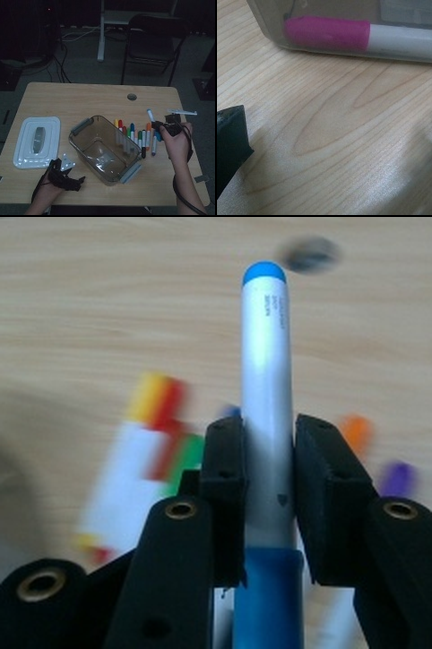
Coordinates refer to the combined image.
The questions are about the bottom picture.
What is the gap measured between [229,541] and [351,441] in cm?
17.0

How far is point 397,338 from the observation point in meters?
0.27

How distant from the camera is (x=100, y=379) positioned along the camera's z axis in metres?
0.33

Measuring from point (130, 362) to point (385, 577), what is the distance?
30.0 centimetres

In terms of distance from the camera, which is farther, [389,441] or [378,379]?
[378,379]

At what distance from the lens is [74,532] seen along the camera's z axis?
0.864 ft

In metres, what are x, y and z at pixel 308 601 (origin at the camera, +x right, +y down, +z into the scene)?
(0.049, 0.089, 0.204)

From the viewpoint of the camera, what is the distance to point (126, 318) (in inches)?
14.24

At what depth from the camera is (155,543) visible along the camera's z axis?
6.5 cm

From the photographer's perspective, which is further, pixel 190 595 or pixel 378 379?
pixel 378 379

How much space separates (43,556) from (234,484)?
9.01 inches

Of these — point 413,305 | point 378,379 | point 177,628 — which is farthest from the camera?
point 413,305

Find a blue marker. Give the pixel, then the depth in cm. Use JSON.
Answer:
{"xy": [267, 397], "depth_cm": 11.0}

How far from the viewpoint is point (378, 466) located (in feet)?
0.76

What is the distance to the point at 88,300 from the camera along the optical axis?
39.1 cm

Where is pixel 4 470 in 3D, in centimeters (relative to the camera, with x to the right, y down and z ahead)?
(-16.3, 2.9, 30.7)

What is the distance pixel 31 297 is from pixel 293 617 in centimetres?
44.0

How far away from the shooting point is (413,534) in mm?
64
